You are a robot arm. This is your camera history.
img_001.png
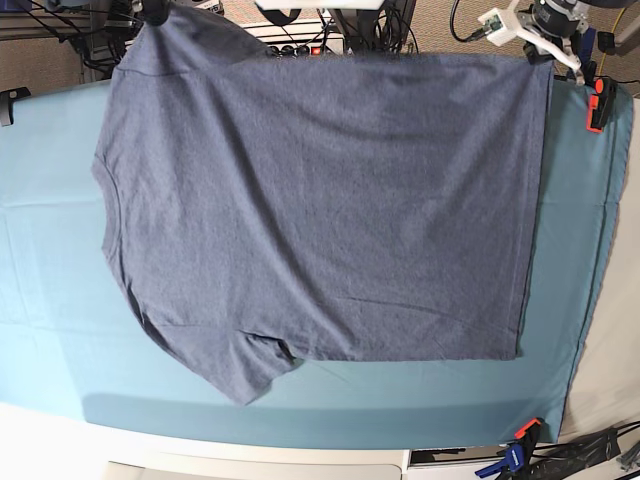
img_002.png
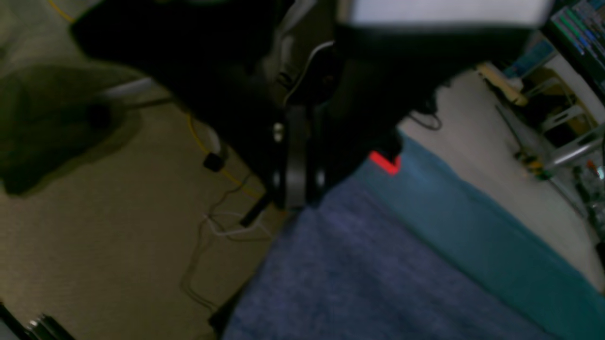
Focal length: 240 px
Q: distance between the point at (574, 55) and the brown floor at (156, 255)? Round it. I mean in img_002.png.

About 1.26 metres.

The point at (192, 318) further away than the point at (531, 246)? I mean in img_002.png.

Yes

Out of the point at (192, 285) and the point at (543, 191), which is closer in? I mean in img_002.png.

The point at (543, 191) is nearer the lens.

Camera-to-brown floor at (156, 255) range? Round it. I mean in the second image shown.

The brown floor at (156, 255) sits about 0.77 metres away.

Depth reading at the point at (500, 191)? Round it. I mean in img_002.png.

Looks like 0.38 metres.

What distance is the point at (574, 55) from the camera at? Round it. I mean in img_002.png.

The point at (574, 55) sits about 0.60 metres away.

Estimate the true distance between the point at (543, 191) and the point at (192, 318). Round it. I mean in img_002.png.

Roughly 0.92 metres in a straight line.

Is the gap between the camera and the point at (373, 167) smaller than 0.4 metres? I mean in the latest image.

Yes

